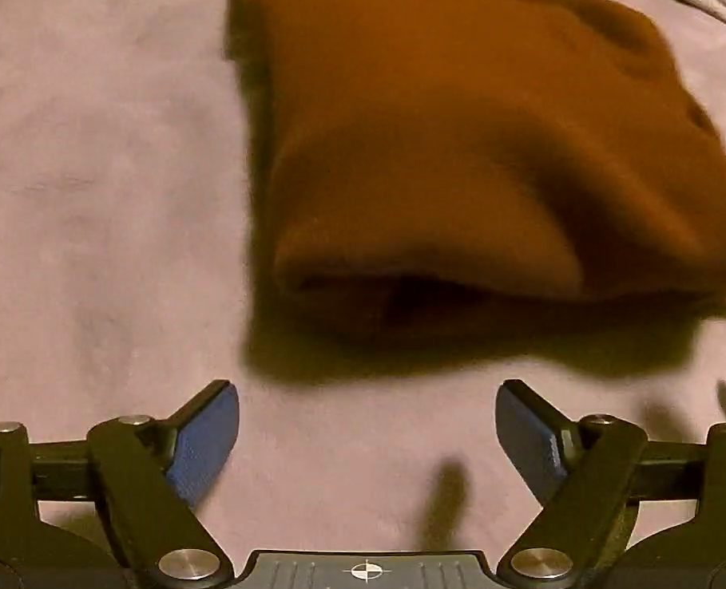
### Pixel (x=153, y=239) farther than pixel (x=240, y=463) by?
Close to 3.3 cm.

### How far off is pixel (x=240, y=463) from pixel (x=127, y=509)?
About 8.3 cm, straight-line.

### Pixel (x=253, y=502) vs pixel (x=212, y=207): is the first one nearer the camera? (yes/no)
Yes.

